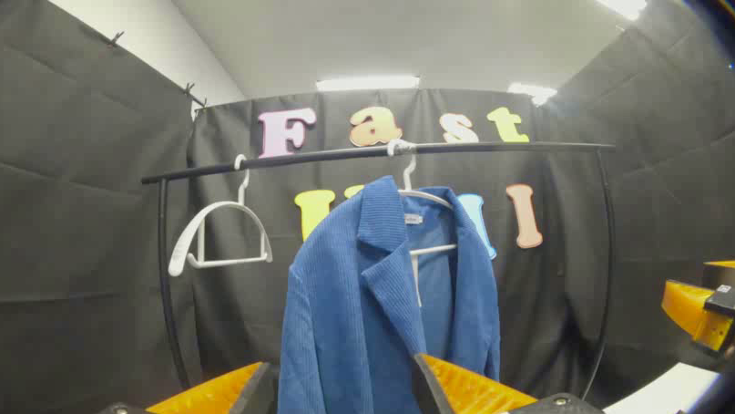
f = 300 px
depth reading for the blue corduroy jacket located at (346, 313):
308 millimetres.
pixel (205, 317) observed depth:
922 millimetres.
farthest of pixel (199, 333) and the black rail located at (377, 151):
Pixel (199, 333).
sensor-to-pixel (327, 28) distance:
2161 millimetres.
